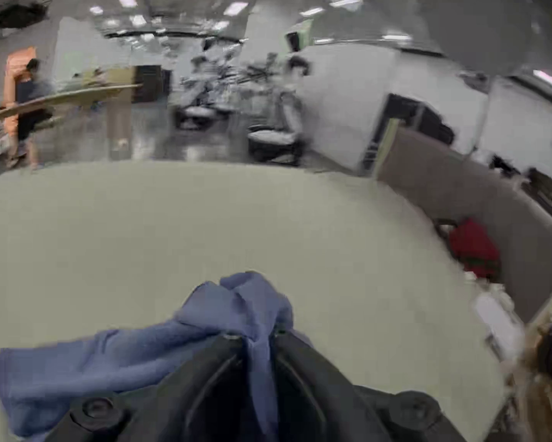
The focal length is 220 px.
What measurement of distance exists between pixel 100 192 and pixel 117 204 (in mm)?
109

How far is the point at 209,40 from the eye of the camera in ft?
8.393

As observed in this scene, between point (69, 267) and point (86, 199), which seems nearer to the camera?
point (69, 267)

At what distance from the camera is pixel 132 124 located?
3232 mm

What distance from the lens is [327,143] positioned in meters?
3.021

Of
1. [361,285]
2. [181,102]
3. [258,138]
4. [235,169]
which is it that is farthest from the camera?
[181,102]

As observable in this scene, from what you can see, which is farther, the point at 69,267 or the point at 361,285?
the point at 361,285

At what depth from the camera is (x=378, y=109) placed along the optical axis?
7.467 ft

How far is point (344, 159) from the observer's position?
9.311 feet

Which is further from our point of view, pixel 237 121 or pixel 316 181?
pixel 237 121

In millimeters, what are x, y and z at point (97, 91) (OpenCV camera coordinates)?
(-1116, -848, 916)

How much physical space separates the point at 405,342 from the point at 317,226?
14.58 inches

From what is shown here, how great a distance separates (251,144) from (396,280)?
2.189m

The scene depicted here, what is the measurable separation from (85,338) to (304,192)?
0.751 m

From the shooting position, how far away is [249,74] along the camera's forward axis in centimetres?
211.4

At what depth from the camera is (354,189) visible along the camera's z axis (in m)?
0.956

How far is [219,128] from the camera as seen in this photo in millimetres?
3623

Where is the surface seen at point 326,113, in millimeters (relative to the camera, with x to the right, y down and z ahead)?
(757, -1575, 2927)

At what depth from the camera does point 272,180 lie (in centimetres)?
81.4

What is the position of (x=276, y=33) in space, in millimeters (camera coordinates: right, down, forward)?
(127, -4644, 4149)

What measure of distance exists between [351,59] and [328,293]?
318.9cm

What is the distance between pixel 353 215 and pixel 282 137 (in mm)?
1821

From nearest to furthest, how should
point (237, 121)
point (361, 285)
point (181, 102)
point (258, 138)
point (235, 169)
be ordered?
1. point (361, 285)
2. point (235, 169)
3. point (258, 138)
4. point (181, 102)
5. point (237, 121)
